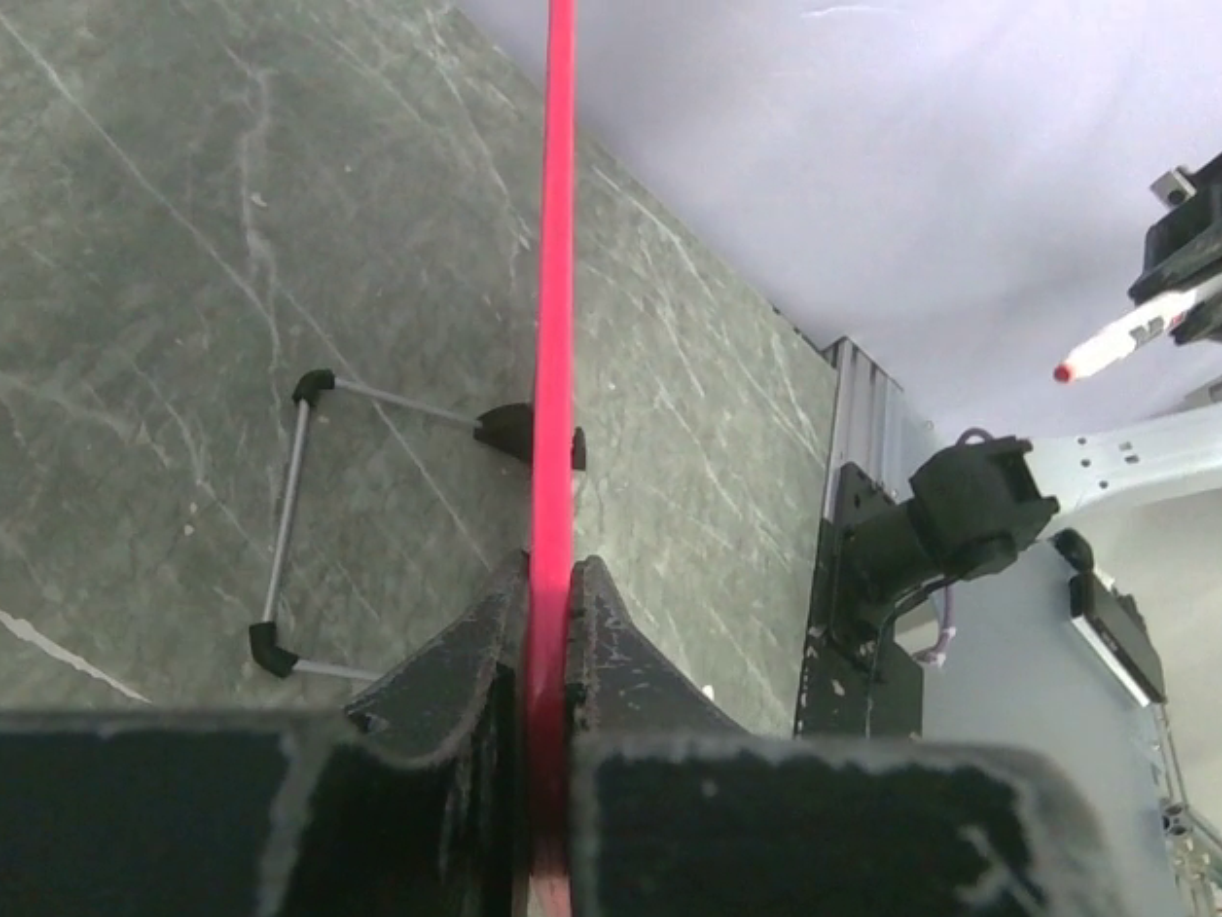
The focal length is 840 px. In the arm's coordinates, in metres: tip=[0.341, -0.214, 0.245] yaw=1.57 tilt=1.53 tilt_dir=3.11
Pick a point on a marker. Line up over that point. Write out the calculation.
Marker: at (1156, 316)
Where the gripper would land: (186, 826)
Error right in the picture ~ 0.149 m
Error up in the picture ~ 0.101 m
Picture right, in the arm's axes = (cos(yaw), sin(yaw)) = (cos(1.57), sin(1.57)) = (0.001, 1.000)
Picture up, in the arm's axes = (-sin(yaw), cos(yaw)) = (-1.000, 0.001)
Move = error right * picture right + error up * picture up = 0.149 * (0.001, 1.000) + 0.101 * (-1.000, 0.001) = (-0.101, 0.149) m
New position = tip + move = (0.341, -0.214) + (-0.101, 0.149) = (0.240, -0.065) m
Length of the move = sqrt((-0.101)**2 + 0.149**2) = 0.180 m
Already lined up (within 0.02 m)? 0.180 >= 0.02, so no
